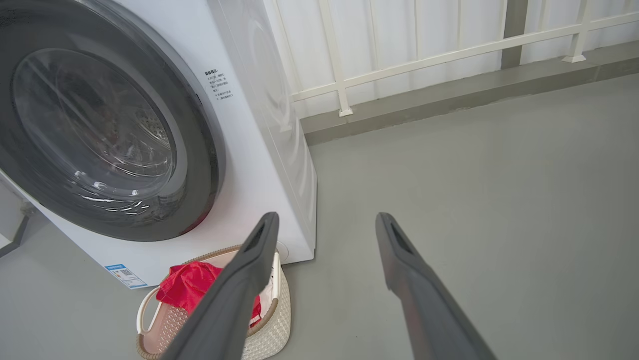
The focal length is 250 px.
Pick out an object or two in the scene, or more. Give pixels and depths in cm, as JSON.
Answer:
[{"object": "low grey kerb", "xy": [449, 105], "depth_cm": 127.2}, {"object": "white railing", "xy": [426, 62], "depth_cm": 130.7}]

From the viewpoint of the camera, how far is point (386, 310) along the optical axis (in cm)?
56.0

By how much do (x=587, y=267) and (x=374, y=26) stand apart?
4.355 feet

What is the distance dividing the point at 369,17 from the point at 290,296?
1.38 m

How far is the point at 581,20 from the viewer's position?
113.7 centimetres

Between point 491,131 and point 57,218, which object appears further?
point 491,131

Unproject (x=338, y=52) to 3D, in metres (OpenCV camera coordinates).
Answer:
(0.100, -0.771, 1.269)

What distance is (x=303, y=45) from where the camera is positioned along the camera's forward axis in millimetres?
1318

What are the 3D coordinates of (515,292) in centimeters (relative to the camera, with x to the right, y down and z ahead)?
(42.5, 19.9, 51.5)

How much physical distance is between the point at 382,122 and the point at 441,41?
1.738 ft

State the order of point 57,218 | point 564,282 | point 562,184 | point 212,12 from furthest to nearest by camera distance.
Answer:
1. point 562,184
2. point 57,218
3. point 564,282
4. point 212,12

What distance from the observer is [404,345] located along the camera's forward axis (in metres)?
0.48

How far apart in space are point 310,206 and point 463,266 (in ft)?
1.51

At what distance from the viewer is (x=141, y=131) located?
501 millimetres

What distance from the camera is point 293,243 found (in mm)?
663

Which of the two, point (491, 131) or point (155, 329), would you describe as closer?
point (155, 329)

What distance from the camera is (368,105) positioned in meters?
1.48

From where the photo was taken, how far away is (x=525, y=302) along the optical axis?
493 mm
